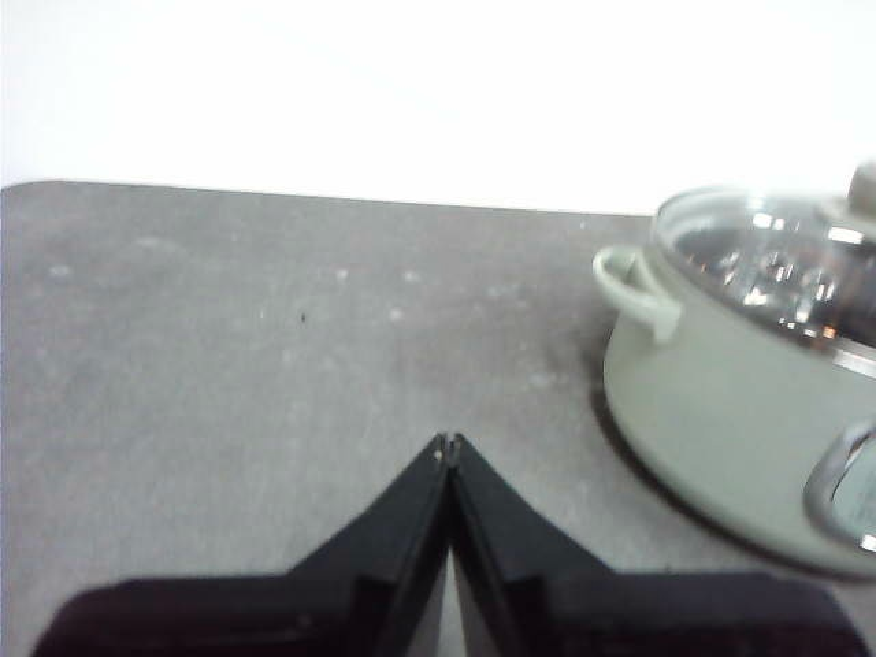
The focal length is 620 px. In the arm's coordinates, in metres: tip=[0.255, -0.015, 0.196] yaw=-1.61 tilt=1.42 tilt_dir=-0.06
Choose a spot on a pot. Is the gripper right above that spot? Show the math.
Pot: at (726, 411)
Going straight down, the gripper lands: below the picture
Gap right in the picture ≈ 0.155 m
Gap up in the picture ≈ 0.156 m
Picture right, in the arm's axes = (cos(yaw), sin(yaw)) = (cos(-1.61), sin(-1.61)) = (-0.039, -0.999)
Picture up, in the arm's axes = (-sin(yaw), cos(yaw)) = (0.999, -0.039)
Move = gap right × picture right + gap up × picture up = 0.155 × (-0.039, -0.999) + 0.156 × (0.999, -0.039) = (0.150, -0.161) m
Target = tip + move = (0.255, -0.015) + (0.150, -0.161) = (0.405, -0.176) m
Length of the move = √(0.150² + (-0.161)²) = 0.220 m
Lined up (within 0.02 m)? 0.220 ≥ 0.02, so no
